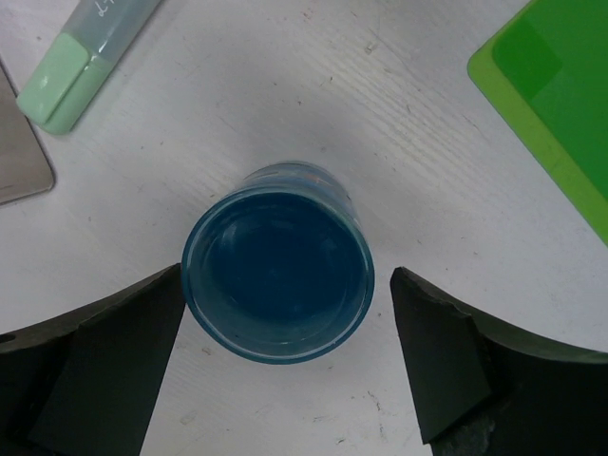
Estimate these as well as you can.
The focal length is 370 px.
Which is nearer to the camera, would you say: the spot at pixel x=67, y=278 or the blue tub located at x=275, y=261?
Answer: blue tub located at x=275, y=261
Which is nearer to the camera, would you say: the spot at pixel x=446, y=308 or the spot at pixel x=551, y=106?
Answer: spot at pixel x=446, y=308
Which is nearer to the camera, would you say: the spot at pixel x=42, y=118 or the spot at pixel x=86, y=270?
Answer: spot at pixel x=42, y=118
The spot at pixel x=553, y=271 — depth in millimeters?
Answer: 188
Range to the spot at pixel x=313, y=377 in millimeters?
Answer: 216
